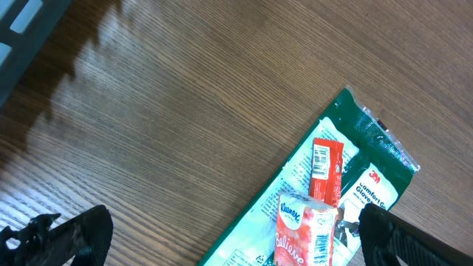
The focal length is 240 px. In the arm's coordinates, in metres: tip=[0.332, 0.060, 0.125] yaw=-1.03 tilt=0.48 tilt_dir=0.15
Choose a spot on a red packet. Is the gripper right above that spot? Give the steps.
Red packet: at (327, 161)
Going straight down, the gripper lands at: (207, 166)
Offset right in the picture ≈ 0.113 m
Offset up in the picture ≈ 0.007 m
Picture right, in the arm's axes = (cos(yaw), sin(yaw)) = (cos(-1.03), sin(-1.03)) = (0.515, -0.857)
Picture up, in the arm's axes = (-sin(yaw), cos(yaw)) = (0.857, 0.515)
Move = offset right · picture right + offset up · picture up = 0.113 · (0.515, -0.857) + 0.007 · (0.857, 0.515) = (0.064, -0.093) m
Goal = tip + move = (0.332, 0.060) + (0.064, -0.093) = (0.396, -0.033) m
Length of the move = √(0.064² + (-0.093)²) = 0.113 m
Lined up (within 0.02 m)? 0.113 ≥ 0.02, so no
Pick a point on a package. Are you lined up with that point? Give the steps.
Package: at (306, 215)
Going straight down, the gripper lands at: (207, 166)
Offset right in the picture ≈ 0.073 m
Offset up in the picture ≈ -0.031 m
Picture right, in the arm's axes = (cos(yaw), sin(yaw)) = (cos(-1.03), sin(-1.03)) = (0.515, -0.857)
Picture up, in the arm's axes = (-sin(yaw), cos(yaw)) = (0.857, 0.515)
Move = offset right · picture right + offset up · picture up = 0.073 · (0.515, -0.857) + (-0.031) · (0.857, 0.515) = (0.011, -0.079) m
Goal = tip + move = (0.332, 0.060) + (0.011, -0.079) = (0.343, -0.019) m
Length of the move = √(0.011² + (-0.079)²) = 0.080 m
Lined up (within 0.02 m)? 0.080 ≥ 0.02, so no
